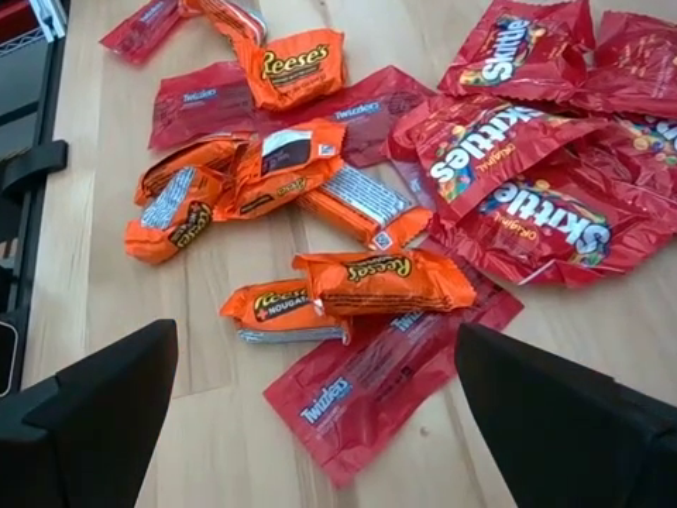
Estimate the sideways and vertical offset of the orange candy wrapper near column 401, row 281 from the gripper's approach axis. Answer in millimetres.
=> 43 millimetres right, 23 millimetres down
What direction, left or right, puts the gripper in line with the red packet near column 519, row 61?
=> Right
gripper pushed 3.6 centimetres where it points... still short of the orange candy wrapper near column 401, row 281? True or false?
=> True
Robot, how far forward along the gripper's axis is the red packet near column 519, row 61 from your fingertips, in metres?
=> 0.154 metres
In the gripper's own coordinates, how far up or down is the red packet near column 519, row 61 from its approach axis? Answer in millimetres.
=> 67 millimetres up
